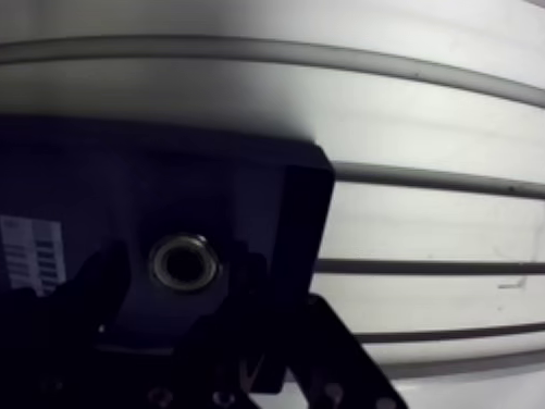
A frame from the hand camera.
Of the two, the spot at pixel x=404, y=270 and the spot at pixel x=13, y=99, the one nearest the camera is the spot at pixel x=13, y=99.
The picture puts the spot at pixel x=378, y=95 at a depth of 17cm.
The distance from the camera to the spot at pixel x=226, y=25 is 15cm.
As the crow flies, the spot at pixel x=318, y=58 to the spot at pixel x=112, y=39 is 9cm.
